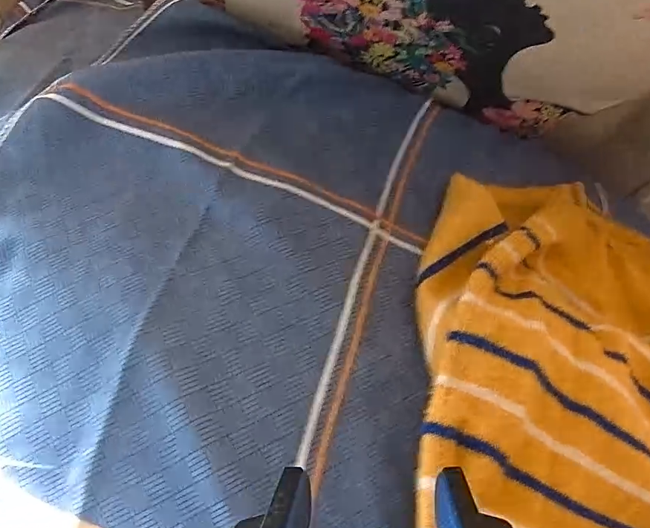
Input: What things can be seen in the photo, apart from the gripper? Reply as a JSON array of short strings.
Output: ["blue fabric cover with white and orange lines", "yellow striped knitted garment", "cream fabric with a dark silhouette and colorful flowers"]
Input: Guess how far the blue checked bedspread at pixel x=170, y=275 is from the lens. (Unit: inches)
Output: 8.2
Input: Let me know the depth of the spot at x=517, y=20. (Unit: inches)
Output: 9.0
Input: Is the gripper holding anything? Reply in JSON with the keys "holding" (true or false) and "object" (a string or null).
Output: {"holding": false, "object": null}
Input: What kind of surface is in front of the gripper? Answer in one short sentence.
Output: It is a soft surface, like a bed or sofa, covered with fabric.
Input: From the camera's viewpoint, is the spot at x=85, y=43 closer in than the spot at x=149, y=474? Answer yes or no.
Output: No
